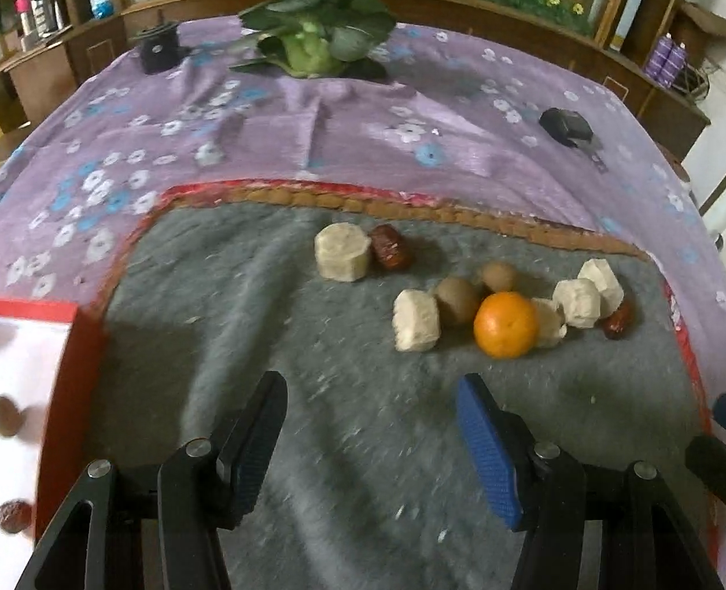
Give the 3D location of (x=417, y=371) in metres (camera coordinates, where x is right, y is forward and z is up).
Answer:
(0.027, 0.169, -0.037)

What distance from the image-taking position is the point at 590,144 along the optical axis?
0.33 m

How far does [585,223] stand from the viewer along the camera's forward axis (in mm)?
236

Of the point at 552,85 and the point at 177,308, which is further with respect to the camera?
the point at 552,85

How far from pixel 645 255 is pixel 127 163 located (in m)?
0.43

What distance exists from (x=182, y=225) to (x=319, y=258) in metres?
0.09

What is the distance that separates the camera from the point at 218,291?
18.0cm

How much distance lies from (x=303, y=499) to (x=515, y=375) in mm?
121

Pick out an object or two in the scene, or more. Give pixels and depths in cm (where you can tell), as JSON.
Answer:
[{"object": "leafy plant", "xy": [312, 42], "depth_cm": 28.3}, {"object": "grey mat", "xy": [316, 438], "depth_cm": 14.7}, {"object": "black cup", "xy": [160, 47], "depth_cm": 32.0}, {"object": "date", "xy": [14, 516]}, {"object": "purple flowered cloth", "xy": [258, 120], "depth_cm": 27.8}, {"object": "red-rimmed white tray", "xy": [80, 357], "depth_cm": 13.1}]

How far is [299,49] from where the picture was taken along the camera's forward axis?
291 millimetres

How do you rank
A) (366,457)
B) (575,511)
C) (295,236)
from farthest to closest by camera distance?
1. (295,236)
2. (366,457)
3. (575,511)

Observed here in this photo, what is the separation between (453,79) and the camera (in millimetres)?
363

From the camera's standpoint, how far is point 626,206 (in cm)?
27.2

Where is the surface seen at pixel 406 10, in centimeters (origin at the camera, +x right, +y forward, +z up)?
(13.9, 89.7, 94.3)

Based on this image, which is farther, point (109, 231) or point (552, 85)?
point (552, 85)

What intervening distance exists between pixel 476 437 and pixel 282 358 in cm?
10.2

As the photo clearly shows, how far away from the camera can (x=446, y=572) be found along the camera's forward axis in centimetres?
11.7

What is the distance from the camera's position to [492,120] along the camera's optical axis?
12.47 inches
